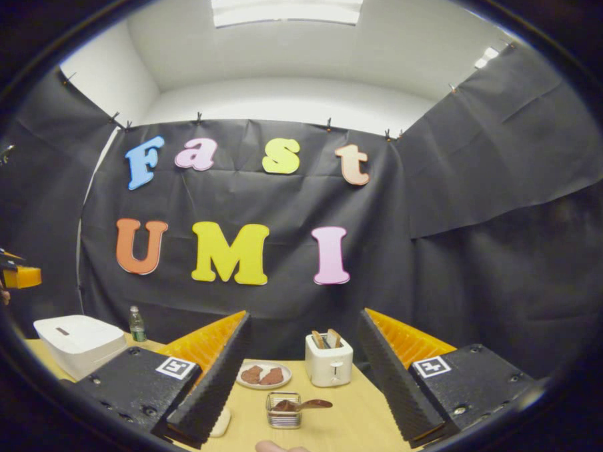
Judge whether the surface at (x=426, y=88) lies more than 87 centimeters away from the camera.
yep
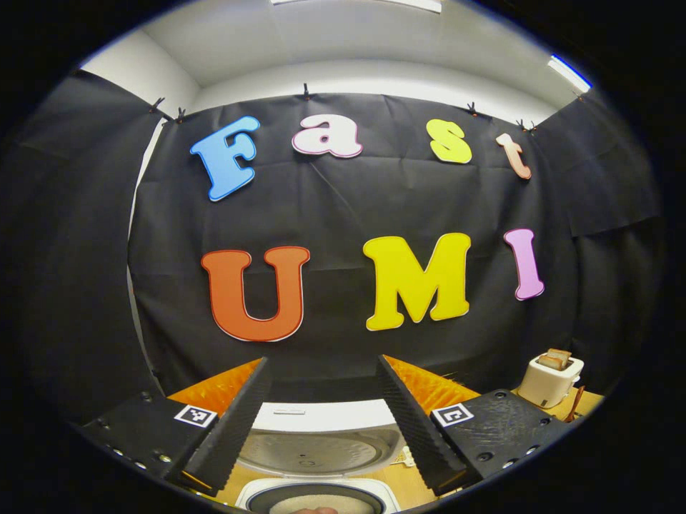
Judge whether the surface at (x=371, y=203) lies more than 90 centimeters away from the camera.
nope
